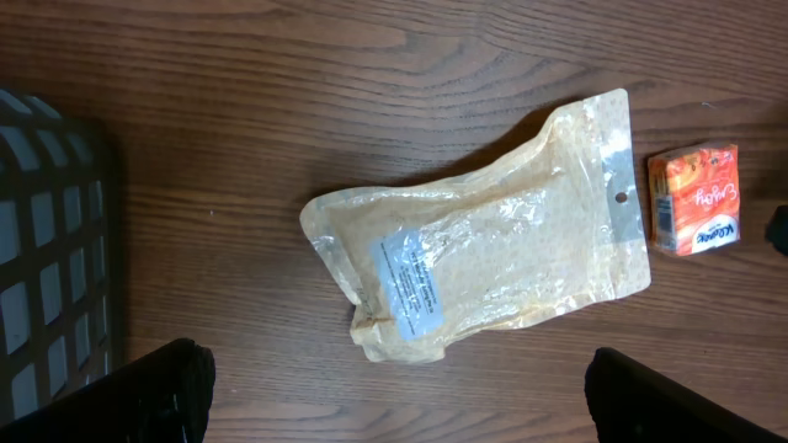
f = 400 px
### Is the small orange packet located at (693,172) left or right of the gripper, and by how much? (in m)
About 0.21 m to the right.

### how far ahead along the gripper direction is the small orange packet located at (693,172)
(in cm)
The small orange packet located at (693,172): 20 cm.

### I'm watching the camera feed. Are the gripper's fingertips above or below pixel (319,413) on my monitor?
The gripper's fingertips appear above pixel (319,413) in the shot.

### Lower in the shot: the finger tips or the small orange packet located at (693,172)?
In the shot, the finger tips appear lower than the small orange packet located at (693,172).

